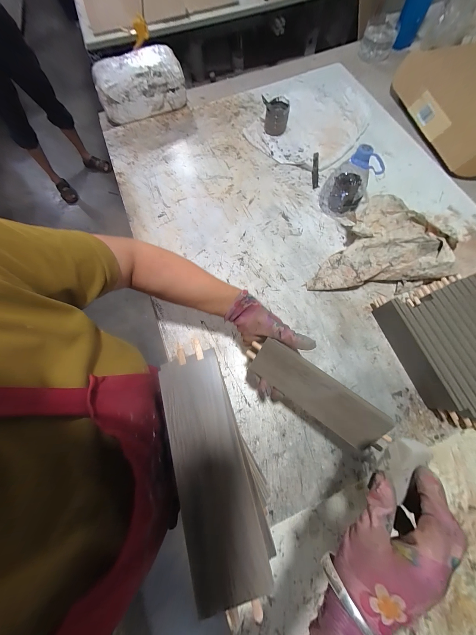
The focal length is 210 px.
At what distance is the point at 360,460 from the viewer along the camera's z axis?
0.377m

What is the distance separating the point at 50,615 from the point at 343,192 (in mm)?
695

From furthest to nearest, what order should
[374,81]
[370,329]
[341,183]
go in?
[374,81] > [341,183] > [370,329]

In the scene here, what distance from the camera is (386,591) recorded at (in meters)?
0.173

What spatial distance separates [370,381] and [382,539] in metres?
0.277

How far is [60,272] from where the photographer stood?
0.688 ft

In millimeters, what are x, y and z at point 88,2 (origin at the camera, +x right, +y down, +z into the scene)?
(-955, -2016, 1370)

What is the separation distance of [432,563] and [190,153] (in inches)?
35.48

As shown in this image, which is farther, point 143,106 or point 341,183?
point 143,106

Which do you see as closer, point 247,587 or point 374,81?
point 247,587

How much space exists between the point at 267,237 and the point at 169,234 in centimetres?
25.0

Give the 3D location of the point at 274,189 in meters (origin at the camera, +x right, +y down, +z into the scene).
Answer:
(0.099, -0.348, 0.582)

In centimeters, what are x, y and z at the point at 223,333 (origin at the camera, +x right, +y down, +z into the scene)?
(-3.1, 3.3, 45.1)

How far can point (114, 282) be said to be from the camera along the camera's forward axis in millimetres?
284

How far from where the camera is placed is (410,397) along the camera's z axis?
0.410m

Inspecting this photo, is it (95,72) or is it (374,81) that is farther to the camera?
(374,81)

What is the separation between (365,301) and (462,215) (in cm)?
34.3

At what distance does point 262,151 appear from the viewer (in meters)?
0.634

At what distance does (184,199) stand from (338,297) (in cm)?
47.6

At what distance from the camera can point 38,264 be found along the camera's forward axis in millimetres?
194

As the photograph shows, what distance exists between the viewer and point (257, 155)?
632mm

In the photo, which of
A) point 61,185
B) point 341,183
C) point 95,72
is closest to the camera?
point 341,183
